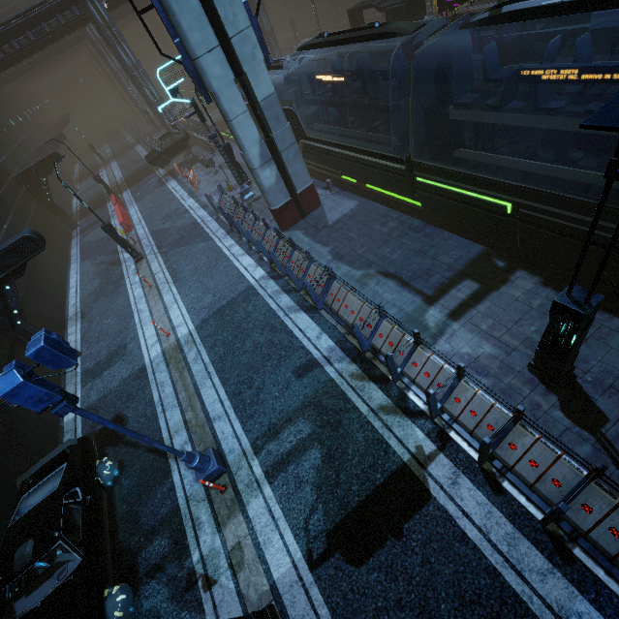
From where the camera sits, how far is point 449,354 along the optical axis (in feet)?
25.4

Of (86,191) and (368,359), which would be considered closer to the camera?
(368,359)

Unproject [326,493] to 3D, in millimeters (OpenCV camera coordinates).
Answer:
(383, 4041, 6820)

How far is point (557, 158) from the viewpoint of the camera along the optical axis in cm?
797

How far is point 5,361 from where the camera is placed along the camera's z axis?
1094 centimetres

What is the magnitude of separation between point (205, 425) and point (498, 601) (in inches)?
292

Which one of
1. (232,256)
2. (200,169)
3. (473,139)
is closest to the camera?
(473,139)

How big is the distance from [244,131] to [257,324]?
6.87 meters

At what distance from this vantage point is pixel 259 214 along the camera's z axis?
15.9 meters

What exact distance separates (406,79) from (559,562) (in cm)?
1155

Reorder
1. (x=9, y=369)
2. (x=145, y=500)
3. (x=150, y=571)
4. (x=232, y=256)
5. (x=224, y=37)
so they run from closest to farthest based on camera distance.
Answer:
(x=9, y=369), (x=150, y=571), (x=145, y=500), (x=224, y=37), (x=232, y=256)

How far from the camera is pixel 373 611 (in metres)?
5.41

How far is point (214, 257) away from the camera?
14.9m

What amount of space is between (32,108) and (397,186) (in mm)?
66333

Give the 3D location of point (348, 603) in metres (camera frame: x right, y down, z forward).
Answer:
(0.70, 5.30, 5.59)

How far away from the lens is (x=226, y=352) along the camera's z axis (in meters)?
10.6

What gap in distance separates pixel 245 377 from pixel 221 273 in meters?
5.86

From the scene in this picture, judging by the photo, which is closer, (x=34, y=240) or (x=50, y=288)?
(x=34, y=240)

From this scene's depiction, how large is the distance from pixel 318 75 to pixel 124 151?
126ft

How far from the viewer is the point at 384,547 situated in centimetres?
589

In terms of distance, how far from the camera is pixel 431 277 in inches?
371

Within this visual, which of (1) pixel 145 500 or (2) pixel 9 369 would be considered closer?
(2) pixel 9 369

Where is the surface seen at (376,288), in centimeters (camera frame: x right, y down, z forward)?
(215, -69, 996)
